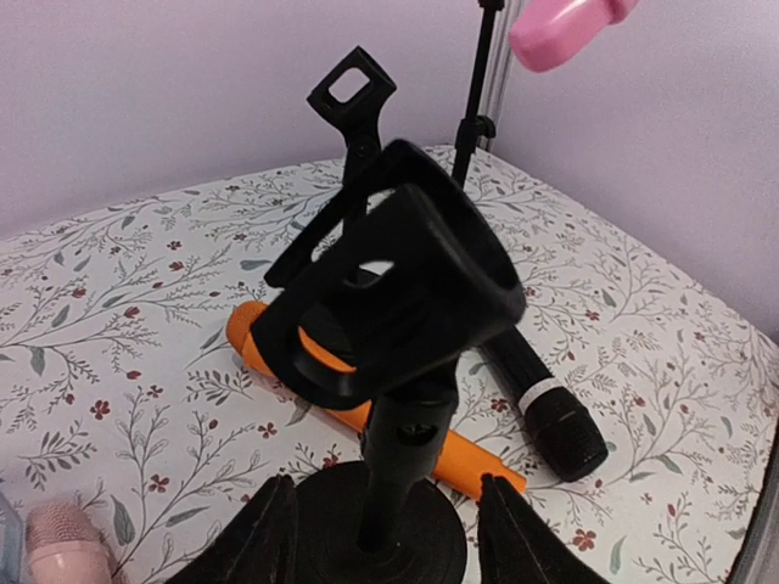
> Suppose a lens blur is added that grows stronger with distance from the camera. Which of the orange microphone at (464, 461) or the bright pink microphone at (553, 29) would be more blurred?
the orange microphone
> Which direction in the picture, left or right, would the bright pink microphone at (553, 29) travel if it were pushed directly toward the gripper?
left
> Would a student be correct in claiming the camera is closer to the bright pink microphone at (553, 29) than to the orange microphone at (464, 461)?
yes
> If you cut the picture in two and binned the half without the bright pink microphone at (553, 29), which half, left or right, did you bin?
left
